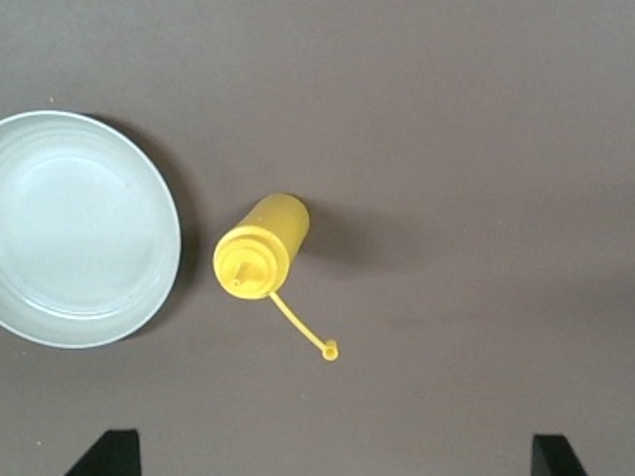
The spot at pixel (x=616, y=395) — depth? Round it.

56 centimeters

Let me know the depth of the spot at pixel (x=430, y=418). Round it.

59 centimeters

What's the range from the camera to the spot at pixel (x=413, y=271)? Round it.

55 centimeters

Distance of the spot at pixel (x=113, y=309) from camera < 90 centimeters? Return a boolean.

true

